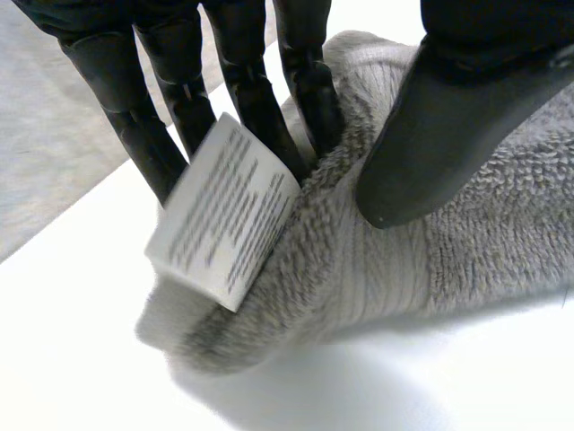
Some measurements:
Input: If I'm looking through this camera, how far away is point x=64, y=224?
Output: Looks like 45.5 cm.
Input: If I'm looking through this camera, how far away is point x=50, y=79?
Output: Looks like 45.4 cm.
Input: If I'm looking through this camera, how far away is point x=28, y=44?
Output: Looks like 43.4 cm.
